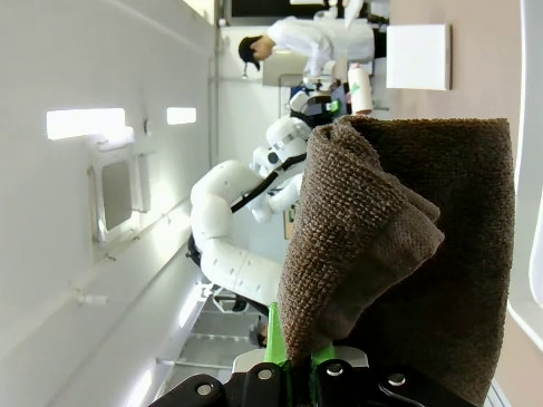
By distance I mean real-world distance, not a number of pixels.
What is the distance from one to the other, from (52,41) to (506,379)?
2.632 m

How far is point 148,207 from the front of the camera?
375.2cm

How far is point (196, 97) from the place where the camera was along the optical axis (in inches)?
204.02

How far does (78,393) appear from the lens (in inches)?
91.41

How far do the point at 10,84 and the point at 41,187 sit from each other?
24.99 inches

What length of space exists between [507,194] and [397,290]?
47 millimetres

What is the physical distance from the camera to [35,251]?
2041 mm

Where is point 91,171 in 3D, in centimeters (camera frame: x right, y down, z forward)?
(-127.7, -22.9, 270.1)

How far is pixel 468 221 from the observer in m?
0.114

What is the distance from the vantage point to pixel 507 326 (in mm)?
388

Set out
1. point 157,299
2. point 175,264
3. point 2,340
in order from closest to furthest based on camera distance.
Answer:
1. point 2,340
2. point 157,299
3. point 175,264

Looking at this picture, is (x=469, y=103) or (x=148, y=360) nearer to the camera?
(x=469, y=103)

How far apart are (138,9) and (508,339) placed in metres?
3.788

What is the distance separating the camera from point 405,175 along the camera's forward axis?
11.3 centimetres

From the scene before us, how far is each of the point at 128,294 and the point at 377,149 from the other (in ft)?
11.366

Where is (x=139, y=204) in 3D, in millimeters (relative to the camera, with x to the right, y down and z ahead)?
(-1195, 10, 3572)

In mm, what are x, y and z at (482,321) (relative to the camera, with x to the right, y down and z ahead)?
(70, 39, 118)

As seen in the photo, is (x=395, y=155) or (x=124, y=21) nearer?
(x=395, y=155)

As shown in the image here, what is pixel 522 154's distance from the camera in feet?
1.077

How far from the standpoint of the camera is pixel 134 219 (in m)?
3.453

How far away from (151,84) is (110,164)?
1.108m

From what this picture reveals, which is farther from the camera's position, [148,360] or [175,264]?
[175,264]

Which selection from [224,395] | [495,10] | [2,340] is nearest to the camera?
[224,395]
